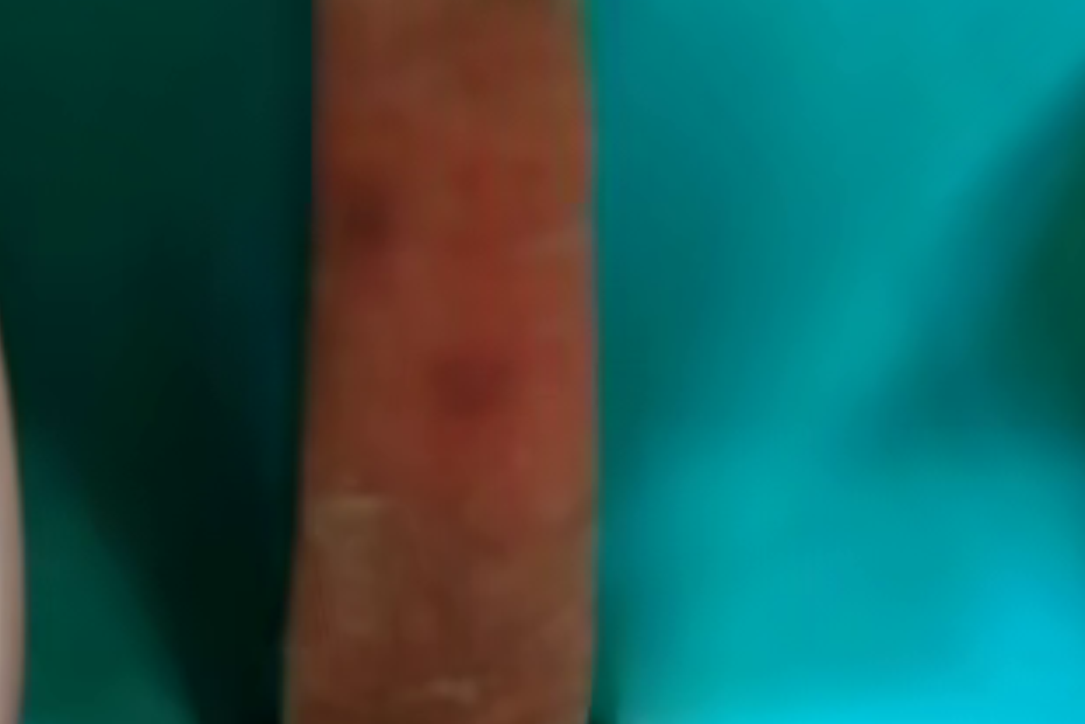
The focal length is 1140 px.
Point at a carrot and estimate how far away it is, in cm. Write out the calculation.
Position in the image: (442, 582)
Opposite edges: (309, 381), (592, 394)
Size in the image = sqrt((592 - 309)^2 + (394 - 381)^2) = 283 px
Real size: about 1.8 cm
Distance from the camera = focal length * real size / size in the image = 1140 * 1.8 / 283 = 7.3 cm
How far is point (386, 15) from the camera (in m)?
0.064
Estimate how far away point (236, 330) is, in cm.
7.9
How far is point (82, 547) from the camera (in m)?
0.086
